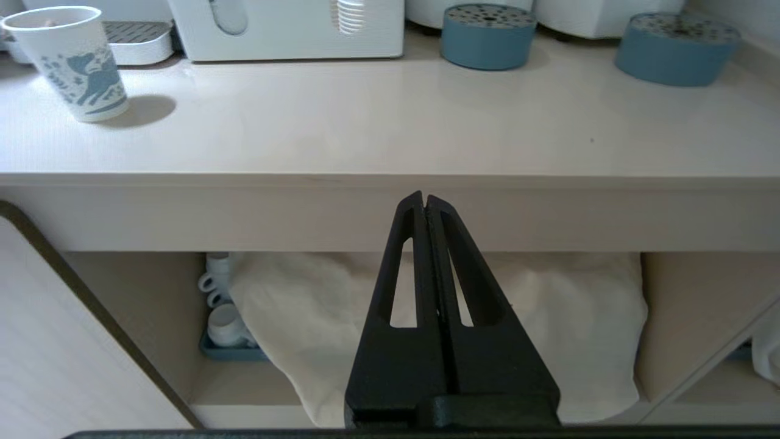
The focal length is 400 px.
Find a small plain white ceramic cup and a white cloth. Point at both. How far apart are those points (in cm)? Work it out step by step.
Small plain white ceramic cup: pixel (228, 333), depth: about 69.2 cm
White cloth: pixel (299, 291), depth: about 64.8 cm
Gap in the image plane: about 15.8 cm
Depth gap = 69.2 - 64.8 = 4.4 cm
Total distance = sqrt(gap in the image plane^2 + depth gap^2) = sqrt(15.8^2 + 4.4^2) = 16.4 cm
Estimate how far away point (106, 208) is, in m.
0.36
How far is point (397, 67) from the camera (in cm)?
50.2
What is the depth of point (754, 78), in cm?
48.8
